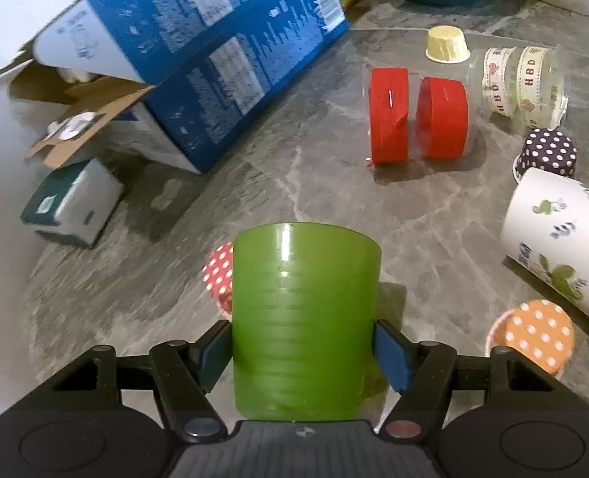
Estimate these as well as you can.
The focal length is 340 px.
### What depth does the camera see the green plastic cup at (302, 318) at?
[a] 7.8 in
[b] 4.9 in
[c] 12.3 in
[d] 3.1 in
[b] 4.9 in

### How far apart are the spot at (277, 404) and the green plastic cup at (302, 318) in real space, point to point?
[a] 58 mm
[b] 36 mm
[b] 36 mm

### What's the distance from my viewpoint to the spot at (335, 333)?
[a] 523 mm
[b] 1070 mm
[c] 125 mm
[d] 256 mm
[c] 125 mm

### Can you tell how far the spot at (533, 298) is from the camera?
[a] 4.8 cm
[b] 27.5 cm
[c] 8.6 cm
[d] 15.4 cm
[d] 15.4 cm

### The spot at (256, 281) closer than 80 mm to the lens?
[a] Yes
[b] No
[b] No

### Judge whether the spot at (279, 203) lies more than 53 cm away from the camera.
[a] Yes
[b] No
[b] No

